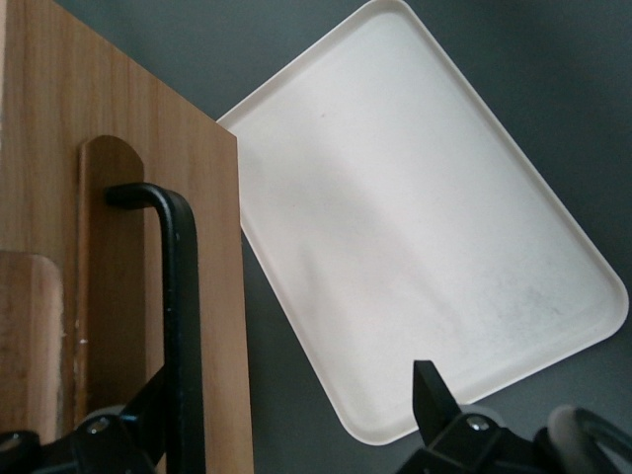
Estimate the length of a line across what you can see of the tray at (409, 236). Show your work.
Physical size ≈ 38.7 cm
Edge pixels: (271, 79), (507, 385)
Apparent size = √((507 − 271)² + (385 − 79)²) = 386 px
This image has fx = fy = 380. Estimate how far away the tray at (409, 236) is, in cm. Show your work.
Depth = focal length × physical size / apparent size = 380 × 38.7 / 386 = 38.1 cm
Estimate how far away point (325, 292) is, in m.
0.389
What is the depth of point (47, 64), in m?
0.144
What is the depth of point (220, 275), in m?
0.229
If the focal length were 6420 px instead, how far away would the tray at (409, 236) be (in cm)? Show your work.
Depth = focal length × physical size / apparent size = 6420 × 38.7 / 386 = 643.7 cm
